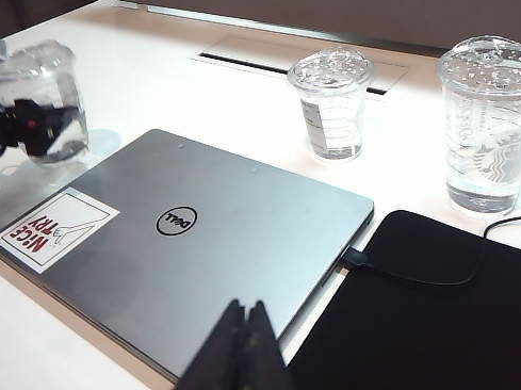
[request] how far ahead along the gripper direction is the laptop
(in mm) Use a full sentence.
[reply] The forward offset of the laptop from the gripper's fingertips along the gripper's pointing direction is 275 mm.
[request] How much left-right adjustment before the fingers are lined up with the laptop (mm)? Use a full sentence.
[reply] The lateral shift required before the jaws line up with the laptop is 92 mm to the left.
